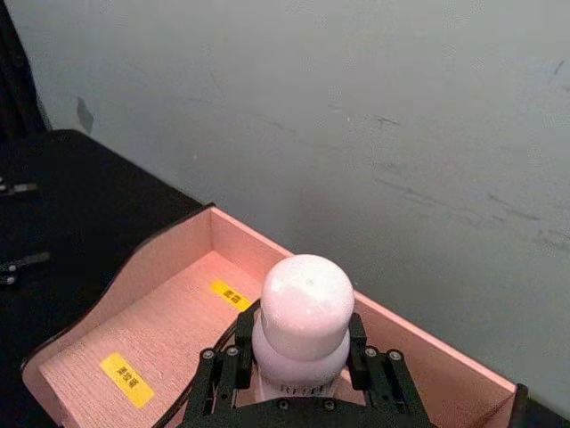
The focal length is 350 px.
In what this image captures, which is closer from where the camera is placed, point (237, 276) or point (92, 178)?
point (237, 276)

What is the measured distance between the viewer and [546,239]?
0.908ft

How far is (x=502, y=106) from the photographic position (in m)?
0.25

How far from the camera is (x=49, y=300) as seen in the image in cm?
39.9

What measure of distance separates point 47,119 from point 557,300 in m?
1.02

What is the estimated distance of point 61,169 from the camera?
2.043 ft

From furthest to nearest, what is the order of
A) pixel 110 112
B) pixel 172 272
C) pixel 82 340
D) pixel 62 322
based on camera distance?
pixel 110 112
pixel 62 322
pixel 172 272
pixel 82 340

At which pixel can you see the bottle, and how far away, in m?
(303, 298), 0.119 m

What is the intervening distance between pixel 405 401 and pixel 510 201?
0.23 m

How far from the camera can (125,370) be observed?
25.6cm

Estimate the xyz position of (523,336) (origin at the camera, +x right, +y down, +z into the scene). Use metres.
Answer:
(0.226, 0.115, 0.327)

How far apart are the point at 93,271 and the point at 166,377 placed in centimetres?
24.7

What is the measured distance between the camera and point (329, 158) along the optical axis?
14.68 inches

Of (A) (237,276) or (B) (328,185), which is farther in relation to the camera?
(B) (328,185)

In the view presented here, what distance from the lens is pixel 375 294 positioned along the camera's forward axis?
421mm

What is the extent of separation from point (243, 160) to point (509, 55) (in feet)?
1.01

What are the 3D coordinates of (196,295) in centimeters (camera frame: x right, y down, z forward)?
(-7.8, 7.3, 31.6)

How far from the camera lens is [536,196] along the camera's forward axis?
0.876ft
